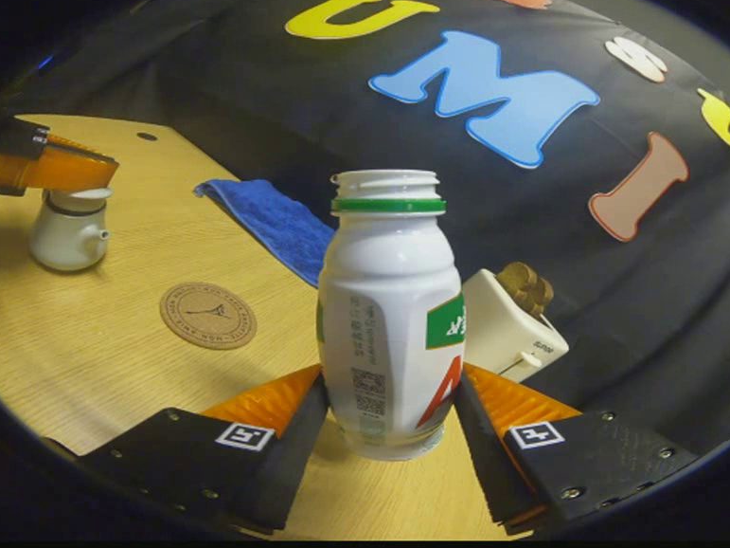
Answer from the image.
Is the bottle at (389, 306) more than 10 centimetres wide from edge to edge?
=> No.
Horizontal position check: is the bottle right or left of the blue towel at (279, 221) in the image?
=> Right.
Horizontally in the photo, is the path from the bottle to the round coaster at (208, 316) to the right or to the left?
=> Left.
